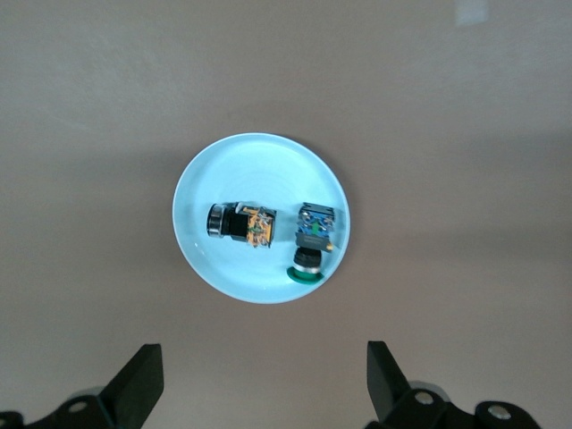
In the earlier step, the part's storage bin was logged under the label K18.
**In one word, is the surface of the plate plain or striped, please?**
Plain

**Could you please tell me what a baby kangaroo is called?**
A baby kangaroo is called a joey.

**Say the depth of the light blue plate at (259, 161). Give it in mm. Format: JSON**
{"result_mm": 353}

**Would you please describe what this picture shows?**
A round light blue plate holding two small switch-like parts sits on a plain greyish-beige surface, with two black gripper fingers at the bottom edge.

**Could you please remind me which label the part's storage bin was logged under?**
Label K18

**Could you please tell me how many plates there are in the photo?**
There is one plate.

